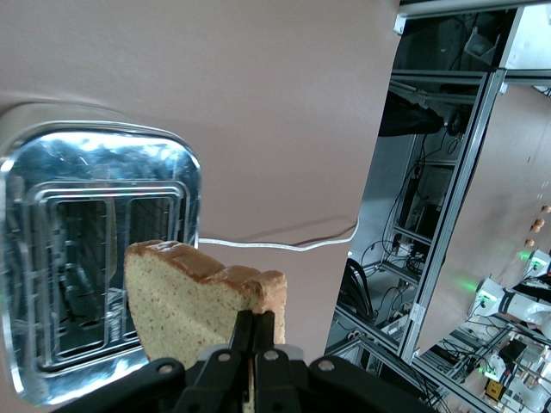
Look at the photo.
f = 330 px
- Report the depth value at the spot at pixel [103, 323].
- Around 11.5 inches.
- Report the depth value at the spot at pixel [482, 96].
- Around 45.1 inches.
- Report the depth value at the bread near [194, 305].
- Around 6.9 inches.
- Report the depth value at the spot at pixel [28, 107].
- Around 12.8 inches.
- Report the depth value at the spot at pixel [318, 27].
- Around 22.0 inches.
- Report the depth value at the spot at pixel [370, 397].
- Around 3.7 inches.
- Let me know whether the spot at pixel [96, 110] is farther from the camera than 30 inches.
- No.
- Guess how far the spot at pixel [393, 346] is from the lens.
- Roughly 59.2 inches.
